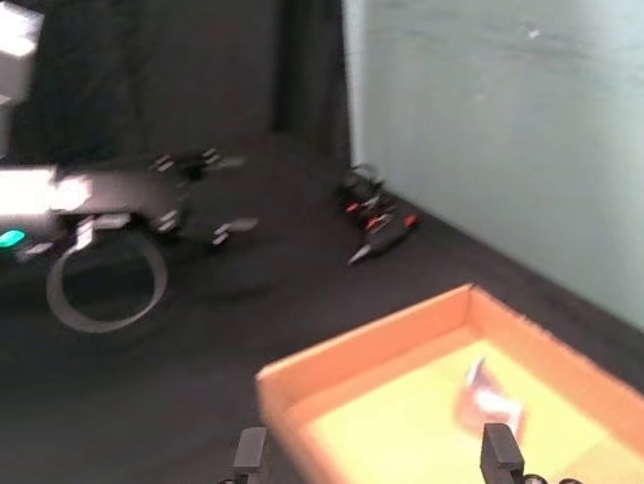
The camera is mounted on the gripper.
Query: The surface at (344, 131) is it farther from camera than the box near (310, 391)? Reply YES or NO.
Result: YES
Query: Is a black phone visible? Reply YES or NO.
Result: NO
